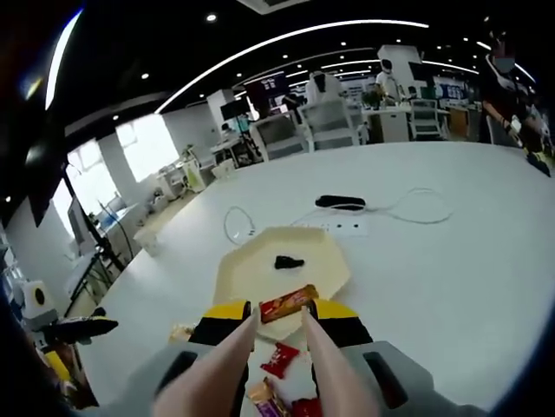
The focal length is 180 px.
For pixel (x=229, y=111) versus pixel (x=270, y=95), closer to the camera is pixel (x=270, y=95).
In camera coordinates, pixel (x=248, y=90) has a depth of 212 centimetres.
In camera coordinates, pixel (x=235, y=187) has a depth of 75 centimetres.
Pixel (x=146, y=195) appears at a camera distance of 376 centimetres.
